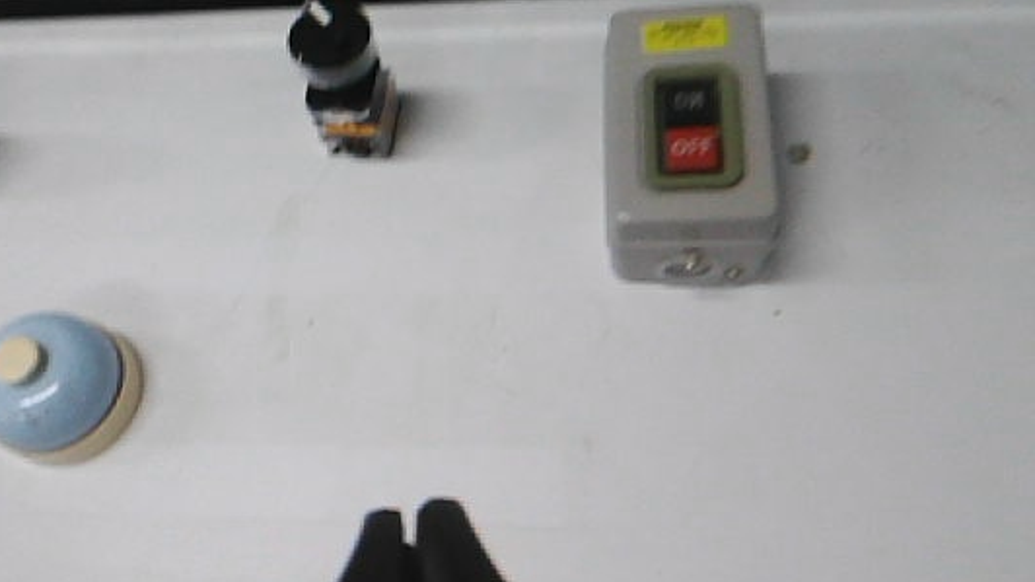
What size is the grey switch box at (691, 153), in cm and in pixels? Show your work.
Actual size ≈ 10.4 cm
Opposite edges: (685, 10), (697, 282)
Size in pixels = √((697 - 685)² + (282 - 10)²) = 272 px
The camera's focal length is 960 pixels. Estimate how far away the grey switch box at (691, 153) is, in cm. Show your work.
Distance from the camera = focal length · actual size / size in pixels = 960 · 10.4 / 272 = 36.7 cm
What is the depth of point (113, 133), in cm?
46.0
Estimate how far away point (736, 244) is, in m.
0.34
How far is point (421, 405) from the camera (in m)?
0.37
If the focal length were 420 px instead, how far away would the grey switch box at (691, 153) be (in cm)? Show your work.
Distance from the camera = focal length · actual size / size in pixels = 420 · 10.4 / 272 = 16.1 cm
